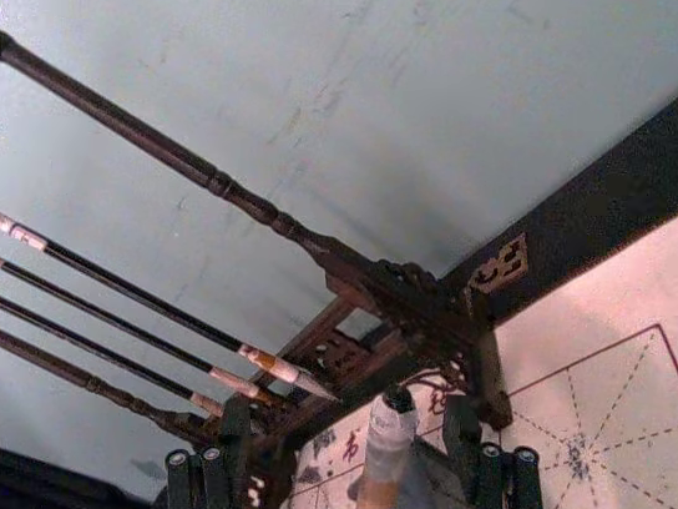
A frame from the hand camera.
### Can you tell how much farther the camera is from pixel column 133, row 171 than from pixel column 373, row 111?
6.4 cm

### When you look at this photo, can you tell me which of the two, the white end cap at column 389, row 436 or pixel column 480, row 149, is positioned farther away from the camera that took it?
Pixel column 480, row 149

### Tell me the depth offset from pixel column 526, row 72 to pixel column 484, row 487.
-18.0 cm

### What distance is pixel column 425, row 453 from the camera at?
25.2 cm

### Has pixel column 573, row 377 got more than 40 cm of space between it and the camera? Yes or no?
No

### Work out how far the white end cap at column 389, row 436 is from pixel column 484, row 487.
3.1 cm

